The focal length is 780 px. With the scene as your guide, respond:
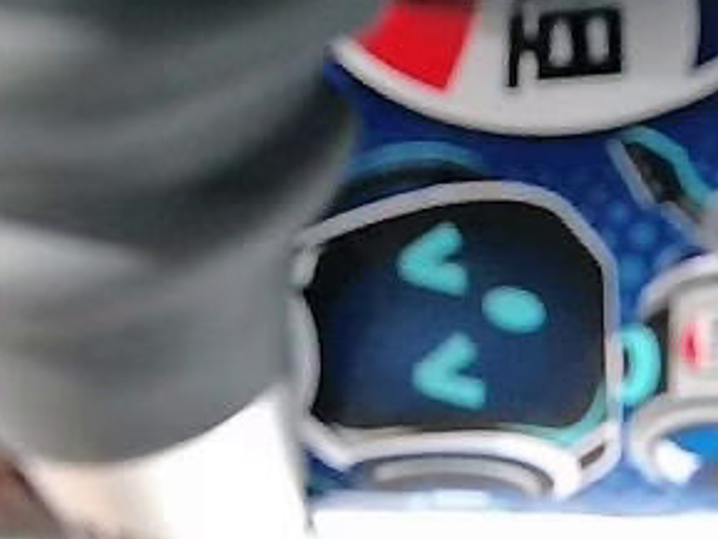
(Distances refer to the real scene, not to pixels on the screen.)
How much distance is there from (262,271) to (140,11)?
0.018 metres

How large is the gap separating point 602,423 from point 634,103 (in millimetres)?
30

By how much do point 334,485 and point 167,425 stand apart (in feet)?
0.078

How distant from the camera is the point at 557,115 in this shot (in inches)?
2.79

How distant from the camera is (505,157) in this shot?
0.071 meters

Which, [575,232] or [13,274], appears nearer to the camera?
[13,274]

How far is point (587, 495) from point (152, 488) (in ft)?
0.161

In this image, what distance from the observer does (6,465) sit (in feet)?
0.279

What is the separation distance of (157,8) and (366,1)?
0.048 ft

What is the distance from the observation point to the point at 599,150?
0.070m

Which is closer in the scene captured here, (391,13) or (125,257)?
(125,257)

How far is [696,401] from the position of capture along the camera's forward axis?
0.229 ft

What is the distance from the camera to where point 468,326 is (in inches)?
2.73

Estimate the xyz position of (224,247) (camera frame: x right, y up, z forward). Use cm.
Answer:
(-0.8, 0.1, 5.1)

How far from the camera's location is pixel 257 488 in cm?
6.8

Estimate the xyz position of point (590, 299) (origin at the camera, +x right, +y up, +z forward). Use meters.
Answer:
(0.021, -0.003, 0.069)

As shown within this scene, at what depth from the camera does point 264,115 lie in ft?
0.166

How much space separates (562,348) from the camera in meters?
0.070

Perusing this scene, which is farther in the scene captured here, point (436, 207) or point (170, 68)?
point (436, 207)

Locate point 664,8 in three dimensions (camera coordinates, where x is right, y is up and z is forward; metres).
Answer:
(0.028, 0.024, 0.073)
